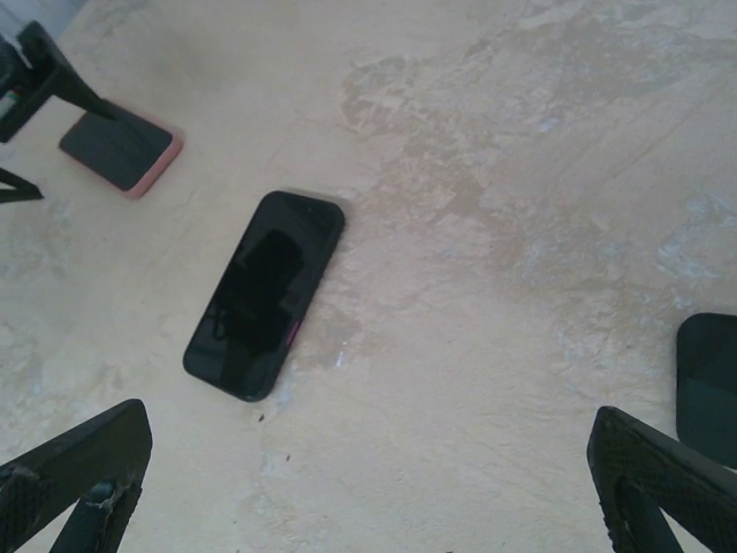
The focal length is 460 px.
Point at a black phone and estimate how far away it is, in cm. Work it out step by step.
Position in the image: (242, 340)
Endpoints: (220, 388), (306, 197)
Apparent size = sqrt((306 - 220)**2 + (388 - 197)**2) = 209 px
Real size ~ 15.0 cm
Depth = focal length * real size / apparent size = 460 * 15.0 / 209 = 33.0 cm
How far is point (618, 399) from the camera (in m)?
0.239
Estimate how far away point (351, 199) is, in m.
0.341
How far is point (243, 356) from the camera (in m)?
0.309
